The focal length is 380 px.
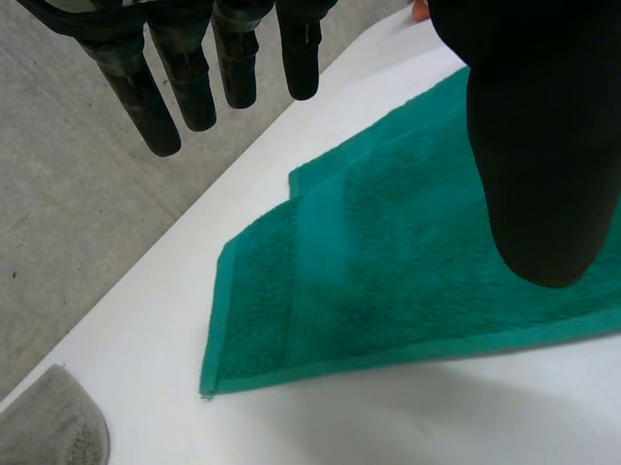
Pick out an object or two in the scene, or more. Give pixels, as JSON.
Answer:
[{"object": "towel", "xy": [388, 281]}]

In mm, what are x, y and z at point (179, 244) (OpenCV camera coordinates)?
(-180, 12, 518)

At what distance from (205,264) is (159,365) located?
12.3cm

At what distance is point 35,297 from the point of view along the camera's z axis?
49.6 centimetres

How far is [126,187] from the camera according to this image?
0.568 m

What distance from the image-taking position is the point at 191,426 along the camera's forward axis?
0.236 meters

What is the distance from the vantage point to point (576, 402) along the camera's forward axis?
0.447ft

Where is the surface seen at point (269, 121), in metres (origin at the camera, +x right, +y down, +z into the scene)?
(-0.081, -0.221, 0.734)

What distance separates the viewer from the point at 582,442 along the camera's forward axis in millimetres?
127

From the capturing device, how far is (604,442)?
0.408 ft

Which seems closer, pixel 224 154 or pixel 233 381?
pixel 233 381

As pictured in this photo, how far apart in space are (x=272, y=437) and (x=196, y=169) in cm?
52.2

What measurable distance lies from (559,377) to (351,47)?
823 mm

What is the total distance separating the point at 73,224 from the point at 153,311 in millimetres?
225

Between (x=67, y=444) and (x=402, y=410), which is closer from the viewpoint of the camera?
(x=402, y=410)

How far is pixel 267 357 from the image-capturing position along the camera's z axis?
242 mm

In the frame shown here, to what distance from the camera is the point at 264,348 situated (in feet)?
0.818

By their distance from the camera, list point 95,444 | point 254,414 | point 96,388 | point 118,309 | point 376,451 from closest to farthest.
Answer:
1. point 376,451
2. point 254,414
3. point 95,444
4. point 96,388
5. point 118,309
